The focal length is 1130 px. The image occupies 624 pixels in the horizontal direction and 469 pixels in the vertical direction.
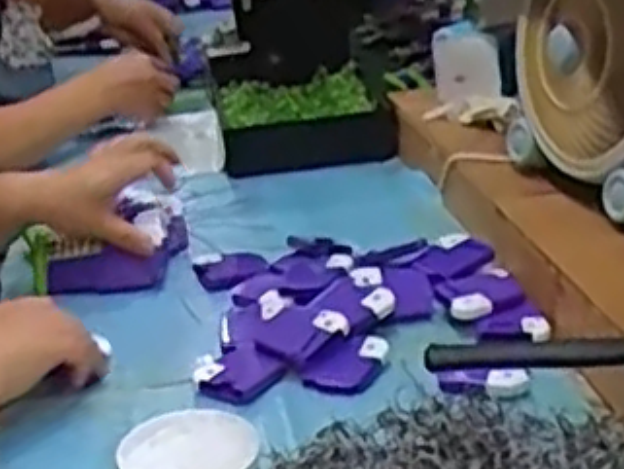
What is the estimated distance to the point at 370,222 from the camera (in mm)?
1148

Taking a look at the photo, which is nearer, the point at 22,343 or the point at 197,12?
the point at 22,343

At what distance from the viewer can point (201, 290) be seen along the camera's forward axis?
98.8 centimetres

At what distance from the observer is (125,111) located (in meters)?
1.39

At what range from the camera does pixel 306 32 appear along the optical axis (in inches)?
56.70

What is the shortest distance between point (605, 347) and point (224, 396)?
272 mm

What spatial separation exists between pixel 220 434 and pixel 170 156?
1.105ft

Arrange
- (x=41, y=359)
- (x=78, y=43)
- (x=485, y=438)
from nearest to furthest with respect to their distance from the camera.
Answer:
(x=485, y=438) → (x=41, y=359) → (x=78, y=43)

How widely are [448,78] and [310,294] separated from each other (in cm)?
40.3

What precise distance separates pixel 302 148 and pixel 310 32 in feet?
0.80

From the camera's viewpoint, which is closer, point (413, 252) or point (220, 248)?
point (413, 252)

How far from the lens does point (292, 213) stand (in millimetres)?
1144

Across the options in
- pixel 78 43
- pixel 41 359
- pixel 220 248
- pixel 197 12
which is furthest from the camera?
pixel 197 12

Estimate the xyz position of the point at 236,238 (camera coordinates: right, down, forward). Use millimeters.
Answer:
(-73, 4, 1084)

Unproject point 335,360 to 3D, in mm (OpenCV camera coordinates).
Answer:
(17, 93, 833)

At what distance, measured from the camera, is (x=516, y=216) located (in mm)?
952

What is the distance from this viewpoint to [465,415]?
2.137ft

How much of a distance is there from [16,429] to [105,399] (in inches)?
2.69

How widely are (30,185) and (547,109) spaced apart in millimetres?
436

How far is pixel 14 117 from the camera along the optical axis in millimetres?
1316

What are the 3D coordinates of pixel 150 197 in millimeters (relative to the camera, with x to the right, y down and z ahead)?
(-148, -34, 1037)

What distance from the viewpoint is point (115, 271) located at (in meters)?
1.00

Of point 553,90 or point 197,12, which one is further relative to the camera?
point 197,12
